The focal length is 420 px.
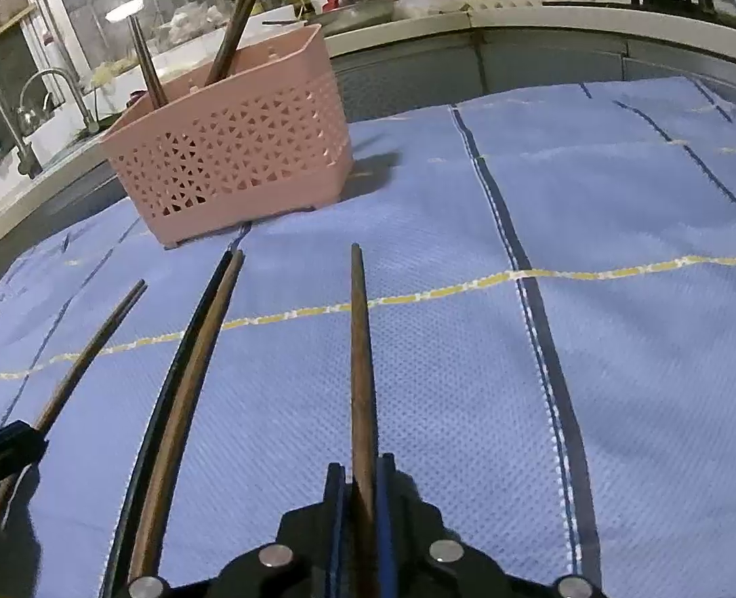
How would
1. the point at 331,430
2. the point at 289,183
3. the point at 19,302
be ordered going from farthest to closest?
the point at 19,302 > the point at 289,183 > the point at 331,430

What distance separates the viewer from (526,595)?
6.0 cm

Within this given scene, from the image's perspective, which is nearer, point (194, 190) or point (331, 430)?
point (331, 430)

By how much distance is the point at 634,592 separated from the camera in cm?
7.1

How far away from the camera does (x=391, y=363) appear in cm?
15.4

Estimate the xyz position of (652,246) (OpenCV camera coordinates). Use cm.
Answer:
(13.5, -3.1, 16.5)

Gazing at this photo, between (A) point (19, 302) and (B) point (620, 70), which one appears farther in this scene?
(B) point (620, 70)

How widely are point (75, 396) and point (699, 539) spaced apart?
289mm

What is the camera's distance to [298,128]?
0.236 m

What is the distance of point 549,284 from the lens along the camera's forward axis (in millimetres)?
161

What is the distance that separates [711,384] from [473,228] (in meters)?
0.132

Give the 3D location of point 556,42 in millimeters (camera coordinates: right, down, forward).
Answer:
(327, -473, 586)

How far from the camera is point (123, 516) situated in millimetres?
129

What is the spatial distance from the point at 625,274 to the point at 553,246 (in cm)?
3.7

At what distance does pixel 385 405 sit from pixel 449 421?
24 millimetres

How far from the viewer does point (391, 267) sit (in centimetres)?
19.9

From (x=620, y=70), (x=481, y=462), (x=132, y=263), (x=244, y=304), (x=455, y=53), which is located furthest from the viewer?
(x=455, y=53)

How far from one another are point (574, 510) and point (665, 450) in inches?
1.45

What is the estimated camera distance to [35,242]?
60.5 centimetres

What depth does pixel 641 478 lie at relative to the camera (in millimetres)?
94

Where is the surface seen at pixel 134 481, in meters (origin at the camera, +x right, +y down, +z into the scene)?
(-0.098, 0.072, 0.141)

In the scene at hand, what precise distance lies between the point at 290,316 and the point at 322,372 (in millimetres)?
43
